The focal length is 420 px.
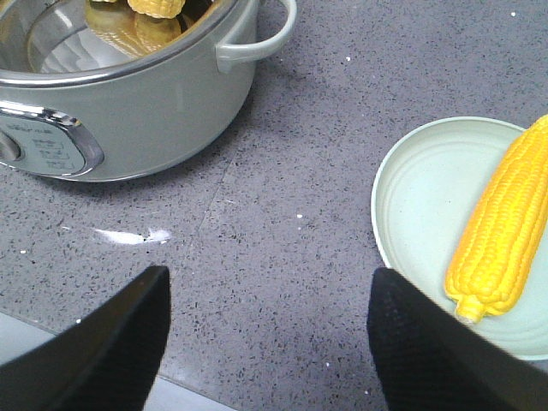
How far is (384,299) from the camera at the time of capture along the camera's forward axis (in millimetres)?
107

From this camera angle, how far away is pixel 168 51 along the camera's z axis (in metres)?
0.25

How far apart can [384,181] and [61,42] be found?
0.29 m

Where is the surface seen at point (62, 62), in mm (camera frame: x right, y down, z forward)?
(-178, -109, 352)

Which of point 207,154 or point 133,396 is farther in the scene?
point 207,154

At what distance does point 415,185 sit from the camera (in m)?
0.36

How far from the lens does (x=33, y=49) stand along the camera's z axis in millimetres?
344

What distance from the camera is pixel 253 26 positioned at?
11.63 inches

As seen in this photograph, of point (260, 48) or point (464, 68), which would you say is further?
point (464, 68)

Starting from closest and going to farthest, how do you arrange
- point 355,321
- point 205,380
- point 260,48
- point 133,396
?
1. point 133,396
2. point 260,48
3. point 205,380
4. point 355,321

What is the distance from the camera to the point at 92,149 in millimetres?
272

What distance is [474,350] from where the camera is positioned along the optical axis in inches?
3.09

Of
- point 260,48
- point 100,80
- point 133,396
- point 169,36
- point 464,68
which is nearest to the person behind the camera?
point 133,396

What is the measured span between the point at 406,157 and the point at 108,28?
0.27 meters

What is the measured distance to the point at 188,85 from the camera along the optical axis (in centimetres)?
26.9

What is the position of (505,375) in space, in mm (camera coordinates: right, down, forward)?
(37, 30, 70)

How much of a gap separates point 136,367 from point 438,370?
61 mm

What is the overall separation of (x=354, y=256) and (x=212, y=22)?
20.3 cm

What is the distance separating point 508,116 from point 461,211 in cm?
12.5

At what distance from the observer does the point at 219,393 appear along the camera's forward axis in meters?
0.29

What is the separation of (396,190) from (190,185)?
6.84 inches

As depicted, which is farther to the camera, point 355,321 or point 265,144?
point 265,144

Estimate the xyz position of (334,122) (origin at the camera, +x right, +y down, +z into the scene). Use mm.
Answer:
(53, -66, 397)
